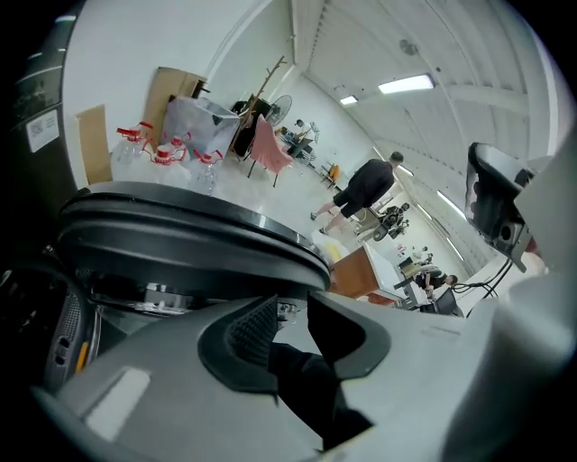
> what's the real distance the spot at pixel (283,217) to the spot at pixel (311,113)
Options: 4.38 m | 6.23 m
4.38 m
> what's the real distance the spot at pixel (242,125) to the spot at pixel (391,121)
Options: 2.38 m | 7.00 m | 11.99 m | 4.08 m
4.08 m
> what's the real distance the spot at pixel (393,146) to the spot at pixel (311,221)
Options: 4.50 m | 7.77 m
4.50 m
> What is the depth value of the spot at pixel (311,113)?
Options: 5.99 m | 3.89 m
3.89 m
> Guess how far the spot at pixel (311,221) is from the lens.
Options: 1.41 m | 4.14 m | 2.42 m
2.42 m
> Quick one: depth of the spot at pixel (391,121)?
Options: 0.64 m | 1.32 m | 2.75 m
2.75 m
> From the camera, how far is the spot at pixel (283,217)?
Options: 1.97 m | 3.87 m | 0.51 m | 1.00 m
1.97 m
